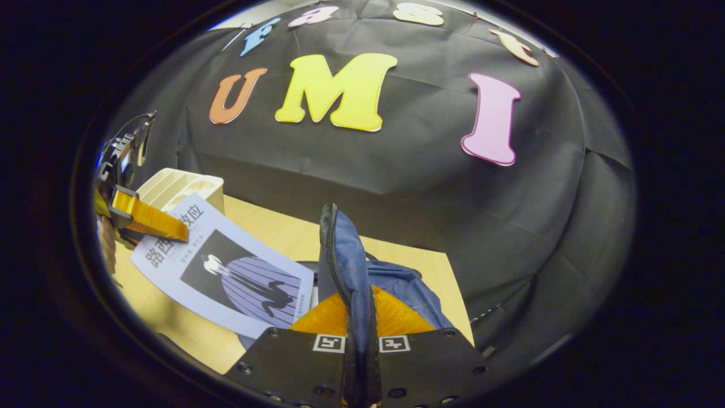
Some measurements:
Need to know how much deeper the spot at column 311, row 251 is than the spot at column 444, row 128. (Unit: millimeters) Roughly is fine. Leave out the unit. 109
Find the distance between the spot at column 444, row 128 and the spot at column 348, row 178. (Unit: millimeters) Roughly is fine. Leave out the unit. 303
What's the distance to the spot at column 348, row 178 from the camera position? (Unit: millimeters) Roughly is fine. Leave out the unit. 503
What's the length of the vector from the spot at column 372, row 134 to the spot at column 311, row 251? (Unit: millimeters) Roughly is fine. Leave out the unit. 386
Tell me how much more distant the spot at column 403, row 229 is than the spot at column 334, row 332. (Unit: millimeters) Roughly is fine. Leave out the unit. 478
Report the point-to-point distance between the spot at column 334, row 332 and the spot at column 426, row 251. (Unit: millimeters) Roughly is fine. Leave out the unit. 557
